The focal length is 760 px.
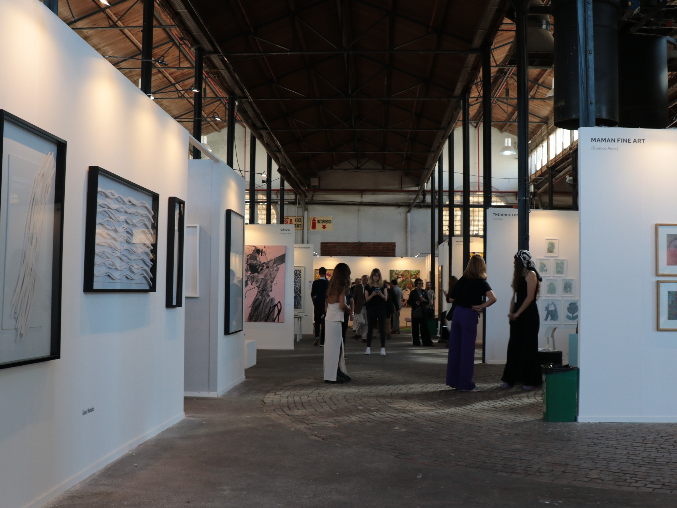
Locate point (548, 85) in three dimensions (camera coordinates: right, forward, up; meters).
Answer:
(7.00, 25.38, 5.60)

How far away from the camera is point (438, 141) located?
76.0 ft

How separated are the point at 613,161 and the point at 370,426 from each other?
131 inches

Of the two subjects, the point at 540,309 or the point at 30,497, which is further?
the point at 540,309

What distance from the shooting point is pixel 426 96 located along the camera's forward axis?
1966 cm

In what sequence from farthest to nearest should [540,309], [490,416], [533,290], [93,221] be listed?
[540,309] → [533,290] → [490,416] → [93,221]

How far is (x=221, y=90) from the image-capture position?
22.0 metres

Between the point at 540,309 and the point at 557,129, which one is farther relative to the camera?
the point at 557,129

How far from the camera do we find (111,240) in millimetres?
5216

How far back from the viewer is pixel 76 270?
185 inches

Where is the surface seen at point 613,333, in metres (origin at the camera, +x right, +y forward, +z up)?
(2.52, 6.97, -0.73)

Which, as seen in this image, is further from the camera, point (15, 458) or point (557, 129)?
point (557, 129)

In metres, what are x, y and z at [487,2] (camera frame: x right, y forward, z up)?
(2.40, 12.31, 4.05)

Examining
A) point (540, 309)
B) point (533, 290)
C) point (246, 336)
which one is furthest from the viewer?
point (246, 336)

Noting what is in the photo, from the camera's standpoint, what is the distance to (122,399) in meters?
5.53

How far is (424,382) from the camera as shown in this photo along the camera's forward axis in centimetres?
1001

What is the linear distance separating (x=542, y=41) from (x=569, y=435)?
322 inches

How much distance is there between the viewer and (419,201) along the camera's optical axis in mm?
32660

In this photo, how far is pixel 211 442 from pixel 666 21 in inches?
386

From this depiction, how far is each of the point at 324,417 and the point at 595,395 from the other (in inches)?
100.0

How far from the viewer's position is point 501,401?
8.31 m

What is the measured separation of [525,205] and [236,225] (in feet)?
14.6

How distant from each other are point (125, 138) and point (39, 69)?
1425mm
